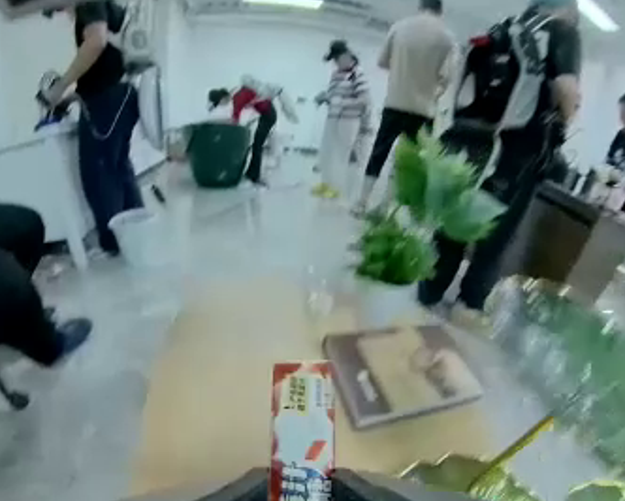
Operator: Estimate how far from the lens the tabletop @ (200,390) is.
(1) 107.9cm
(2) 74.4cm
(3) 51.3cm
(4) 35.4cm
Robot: (4) 35.4cm
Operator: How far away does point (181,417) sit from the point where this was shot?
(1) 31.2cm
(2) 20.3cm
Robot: (1) 31.2cm
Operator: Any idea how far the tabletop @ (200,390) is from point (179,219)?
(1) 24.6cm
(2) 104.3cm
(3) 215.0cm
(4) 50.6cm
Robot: (3) 215.0cm
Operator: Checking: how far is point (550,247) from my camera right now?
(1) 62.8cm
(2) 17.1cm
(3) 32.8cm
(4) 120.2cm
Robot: (4) 120.2cm
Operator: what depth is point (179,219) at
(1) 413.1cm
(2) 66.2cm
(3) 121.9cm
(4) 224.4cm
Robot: (4) 224.4cm
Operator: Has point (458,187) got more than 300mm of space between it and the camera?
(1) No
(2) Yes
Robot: (2) Yes
